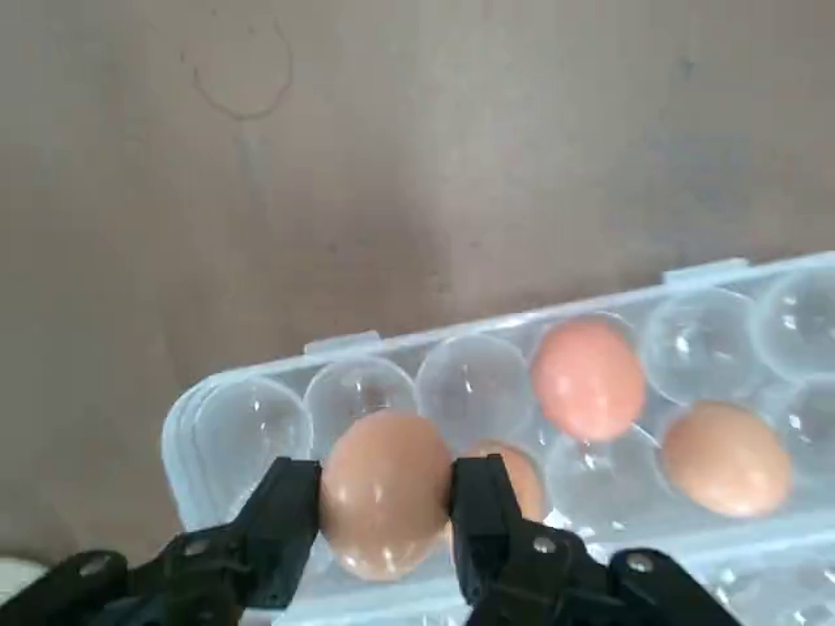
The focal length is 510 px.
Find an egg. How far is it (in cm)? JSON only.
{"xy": [386, 472], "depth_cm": 12.3}
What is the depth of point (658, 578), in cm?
8.4
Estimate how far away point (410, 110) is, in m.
0.216
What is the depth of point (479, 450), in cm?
21.3
